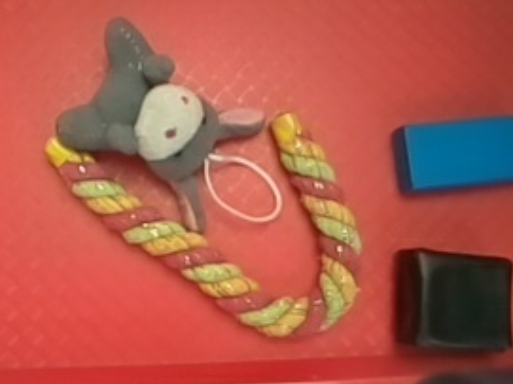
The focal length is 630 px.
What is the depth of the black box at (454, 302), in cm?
29.8
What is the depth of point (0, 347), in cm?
30.5
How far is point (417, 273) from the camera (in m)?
0.295
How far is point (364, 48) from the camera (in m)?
0.323
